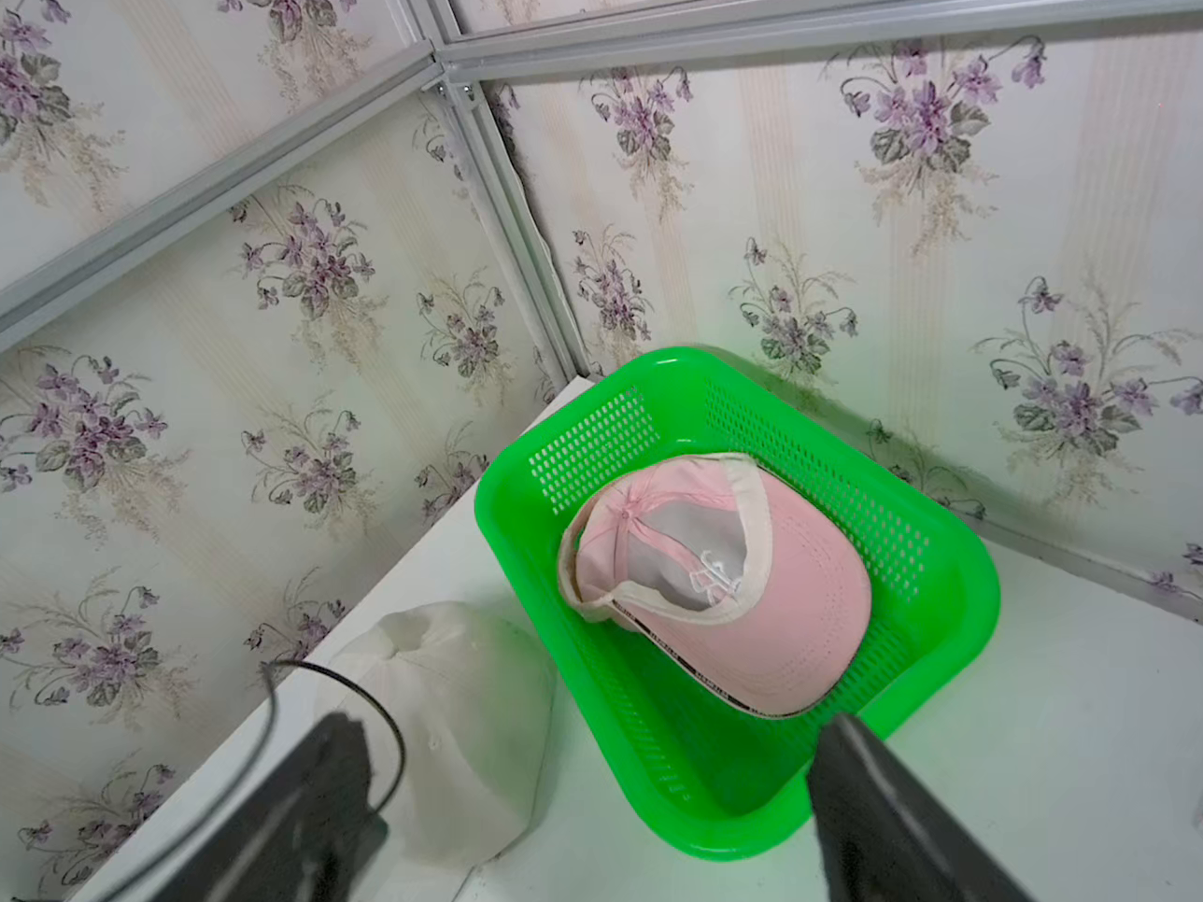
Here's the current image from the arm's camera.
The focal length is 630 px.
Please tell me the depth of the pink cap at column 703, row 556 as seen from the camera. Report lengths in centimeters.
54 centimeters
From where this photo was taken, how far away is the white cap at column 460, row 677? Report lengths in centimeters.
44 centimeters
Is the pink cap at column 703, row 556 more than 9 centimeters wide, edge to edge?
yes
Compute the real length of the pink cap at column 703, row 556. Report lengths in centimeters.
25 centimeters
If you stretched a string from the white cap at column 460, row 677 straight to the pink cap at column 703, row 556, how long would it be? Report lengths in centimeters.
22 centimeters
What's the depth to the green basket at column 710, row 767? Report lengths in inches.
18 inches
